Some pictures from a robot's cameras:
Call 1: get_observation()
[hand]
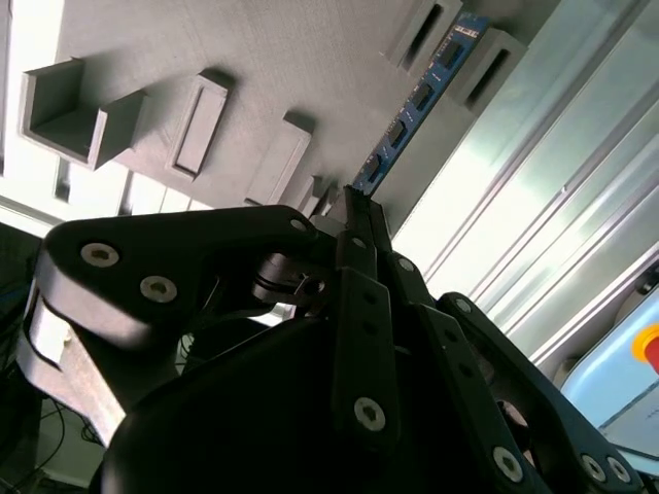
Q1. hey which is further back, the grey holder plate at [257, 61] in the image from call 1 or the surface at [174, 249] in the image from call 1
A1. The grey holder plate at [257, 61] in the image from call 1

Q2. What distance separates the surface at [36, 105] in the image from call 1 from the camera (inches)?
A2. 7.4 inches

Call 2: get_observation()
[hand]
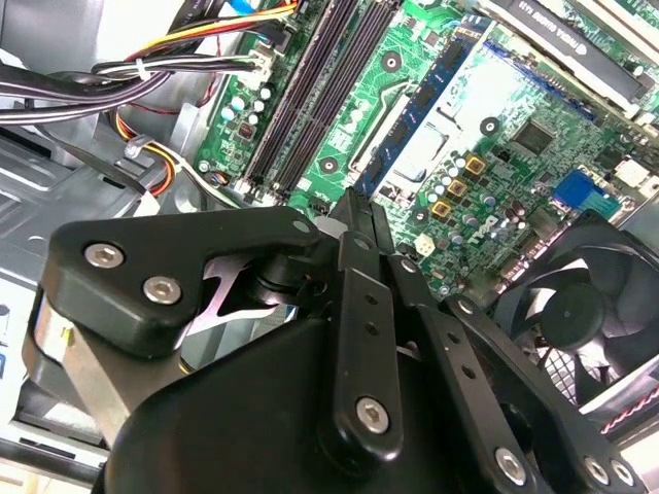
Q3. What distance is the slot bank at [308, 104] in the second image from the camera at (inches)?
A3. 10.0 inches

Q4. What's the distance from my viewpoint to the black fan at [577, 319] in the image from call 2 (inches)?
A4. 8.1 inches

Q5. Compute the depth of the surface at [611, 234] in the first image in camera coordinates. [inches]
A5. 10.1 inches

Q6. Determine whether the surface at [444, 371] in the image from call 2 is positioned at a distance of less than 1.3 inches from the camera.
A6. No

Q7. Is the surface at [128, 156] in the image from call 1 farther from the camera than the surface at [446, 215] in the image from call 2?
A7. No

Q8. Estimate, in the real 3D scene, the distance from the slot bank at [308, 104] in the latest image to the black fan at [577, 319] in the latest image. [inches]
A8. 7.6 inches

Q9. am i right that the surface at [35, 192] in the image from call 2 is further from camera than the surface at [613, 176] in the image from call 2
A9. No

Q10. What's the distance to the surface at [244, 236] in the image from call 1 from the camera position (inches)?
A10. 3.8 inches

